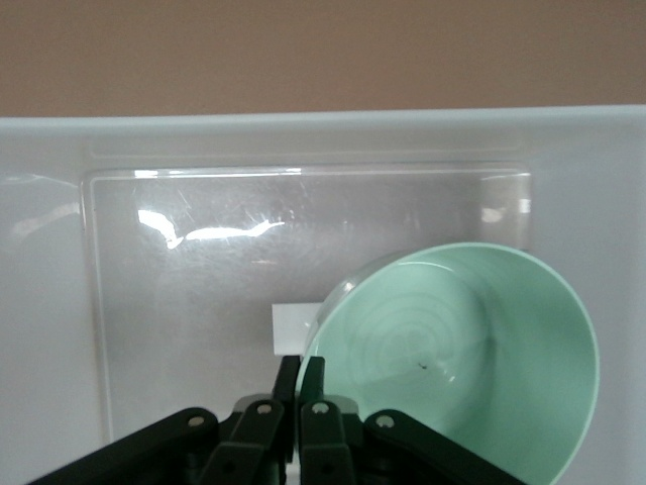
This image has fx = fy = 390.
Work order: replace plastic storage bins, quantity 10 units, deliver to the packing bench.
Depth of the surface at (465, 223) from the viewer (inches)? Tell me briefly.
Around 10.3 in.
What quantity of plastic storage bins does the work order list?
The work order lists 10 units.
How far does the surface at (388, 405) lie from the point of view of this shot (inches)? Tell me briefly.
Approximately 7.7 in.
So how far away from us is the box floor @ (189, 300) in this picture (inches)? Tell me briefly.
Somewhere near 10.3 in.
Is it the case that the surface at (391, 93) lies farther from the camera than the surface at (349, 312)?
yep
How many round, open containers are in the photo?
There is one round, open container.
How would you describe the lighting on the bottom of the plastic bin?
Dim overall, with bright glare reflections
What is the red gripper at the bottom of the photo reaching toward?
The gripper is black, not red, and it is at the rim of a round, open container.
